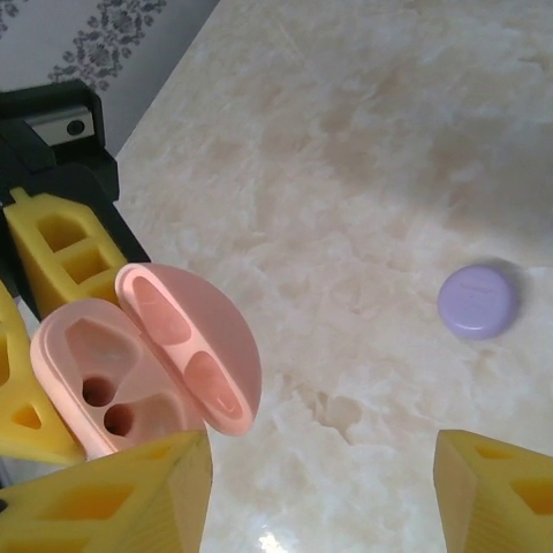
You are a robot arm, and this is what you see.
[request] If this photo were flipped top-to-bottom, on which side of centre would the lid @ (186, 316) be: left or right?
1. left
2. right
[reply] 1. left
[request] In a top-bottom mirrored copy of this photo, which side shows the pink case @ (148, 371), right or left?
1. left
2. right
[reply] 1. left
